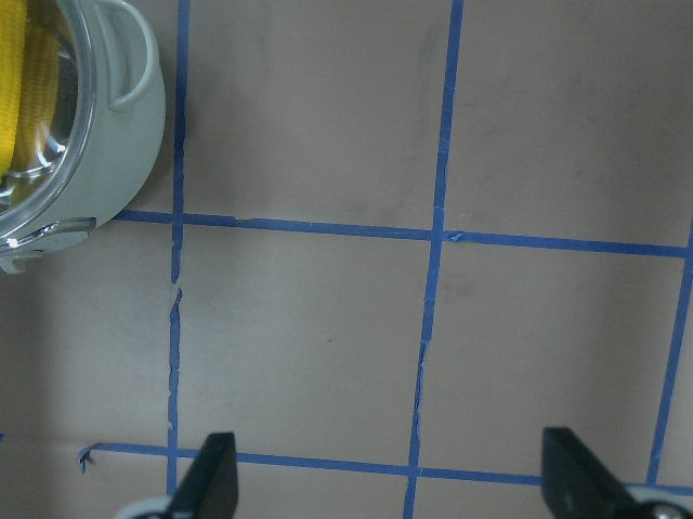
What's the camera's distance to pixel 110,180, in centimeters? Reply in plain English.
Looking through the camera, pixel 110,180 is about 38.0 centimetres away.

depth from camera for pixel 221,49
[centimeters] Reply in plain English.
Pixel 221,49 has a depth from the camera of 44.4 centimetres.

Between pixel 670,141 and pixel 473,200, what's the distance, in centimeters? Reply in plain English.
Between pixel 670,141 and pixel 473,200, the distance is 17.9 centimetres.

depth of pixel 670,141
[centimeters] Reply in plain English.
The camera's distance to pixel 670,141 comes out to 44.3 centimetres.

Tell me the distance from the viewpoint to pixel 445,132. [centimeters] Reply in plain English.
Relative to the camera, pixel 445,132 sits at a depth of 44.8 centimetres.

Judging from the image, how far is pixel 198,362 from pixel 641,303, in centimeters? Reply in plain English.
Going straight from pixel 198,362 to pixel 641,303 covers 42.3 centimetres.

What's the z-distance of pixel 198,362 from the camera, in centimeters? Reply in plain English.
From the lens, pixel 198,362 is about 49.0 centimetres away.

